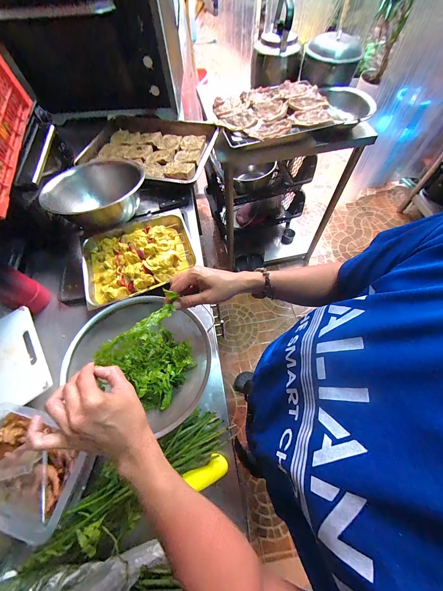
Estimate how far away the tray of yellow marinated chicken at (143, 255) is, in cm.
58.4
